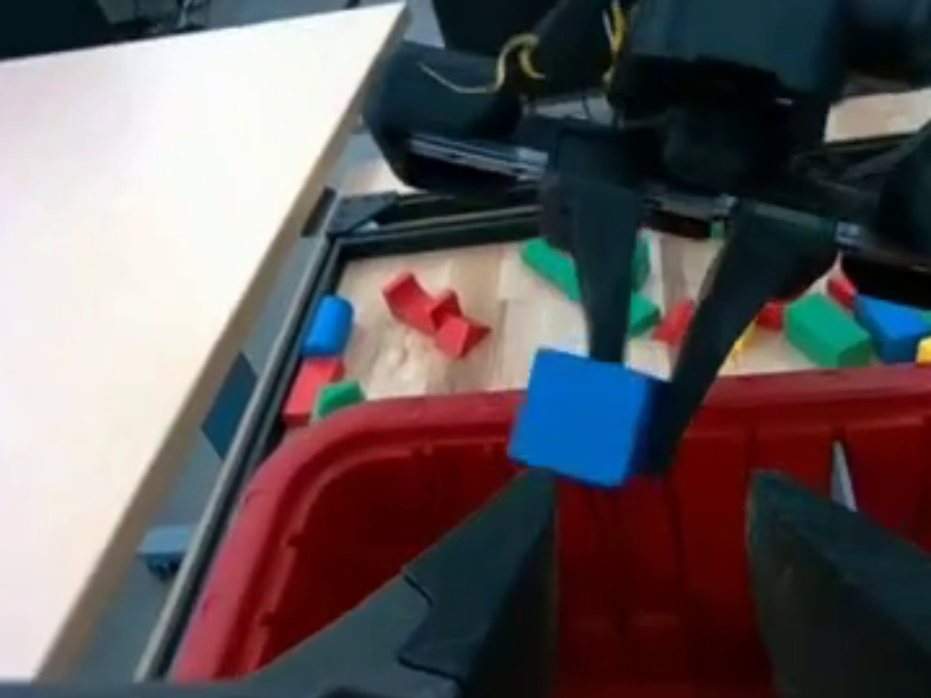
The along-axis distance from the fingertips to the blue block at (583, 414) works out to 105 mm.
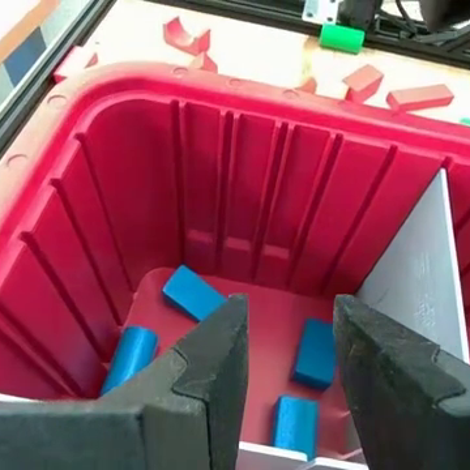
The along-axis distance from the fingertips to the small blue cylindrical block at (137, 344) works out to 180 mm.
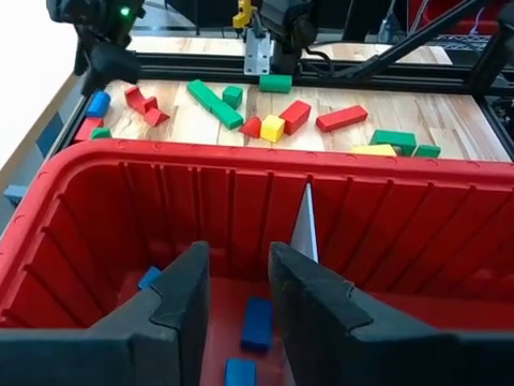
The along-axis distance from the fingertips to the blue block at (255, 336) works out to 191 mm.
